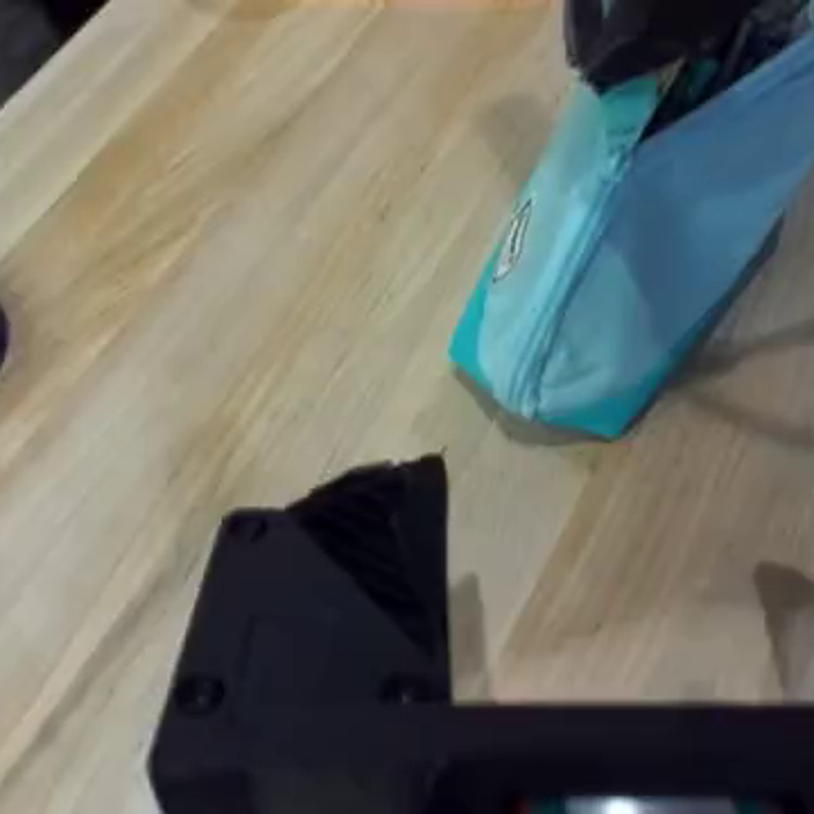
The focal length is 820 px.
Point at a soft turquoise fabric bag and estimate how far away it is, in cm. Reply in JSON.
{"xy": [645, 215], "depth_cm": 26.1}
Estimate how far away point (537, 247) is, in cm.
27.9
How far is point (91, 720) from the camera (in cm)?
29.8
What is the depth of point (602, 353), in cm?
28.4
